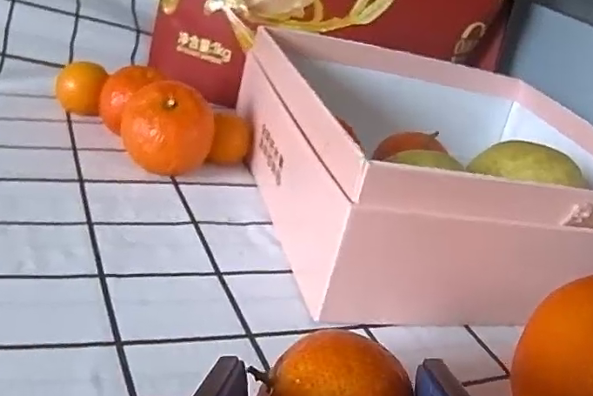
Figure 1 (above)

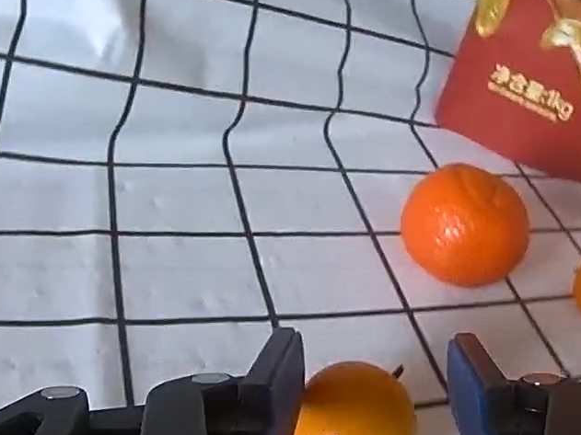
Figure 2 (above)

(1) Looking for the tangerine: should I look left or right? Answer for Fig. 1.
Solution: Left
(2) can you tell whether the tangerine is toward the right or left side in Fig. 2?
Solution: Right
